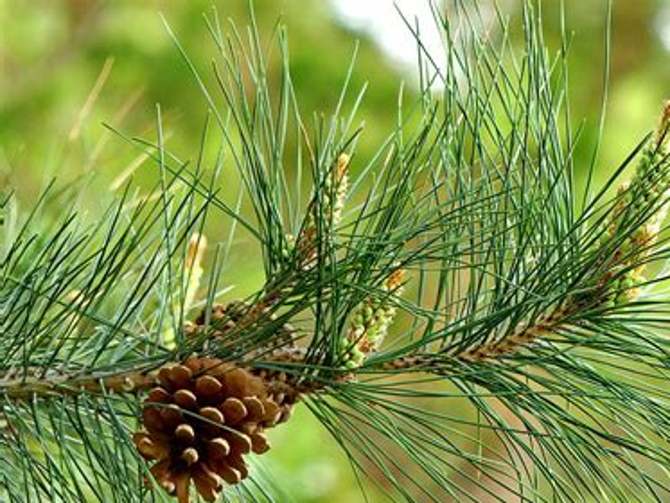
[request] Ignore everything else; how wide is the brown pine cone at (205, 426)?
[reply] 5.8 cm.
